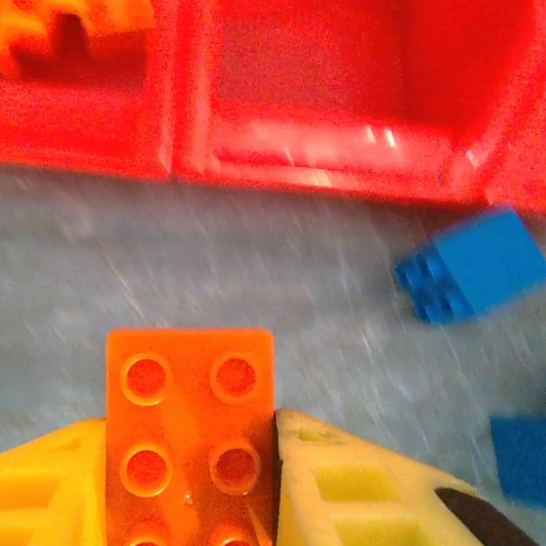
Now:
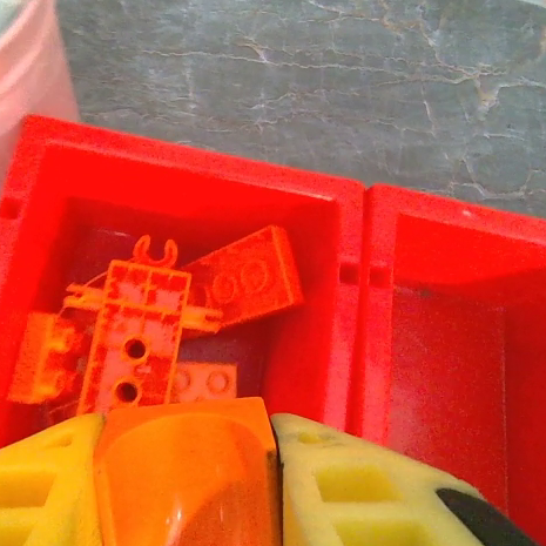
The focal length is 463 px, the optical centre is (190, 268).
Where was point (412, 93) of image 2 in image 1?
out of view
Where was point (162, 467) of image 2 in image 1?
moved
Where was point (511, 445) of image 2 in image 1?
[403, 31]
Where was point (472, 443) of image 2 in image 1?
[368, 35]
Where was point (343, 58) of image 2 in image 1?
out of view
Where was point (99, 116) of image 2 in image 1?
out of view
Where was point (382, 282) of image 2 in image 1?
out of view
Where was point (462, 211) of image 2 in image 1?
out of view
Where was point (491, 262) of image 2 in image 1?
out of view
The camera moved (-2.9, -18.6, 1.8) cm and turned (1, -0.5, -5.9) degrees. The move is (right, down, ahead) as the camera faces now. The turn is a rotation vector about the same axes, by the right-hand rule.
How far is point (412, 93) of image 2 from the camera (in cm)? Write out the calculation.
In image 1: out of view, so can't triangulate
Depth: about 26.9 cm
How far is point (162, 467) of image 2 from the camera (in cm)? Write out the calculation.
In image 1: it moved, so can't triangulate
Depth: about 7.4 cm
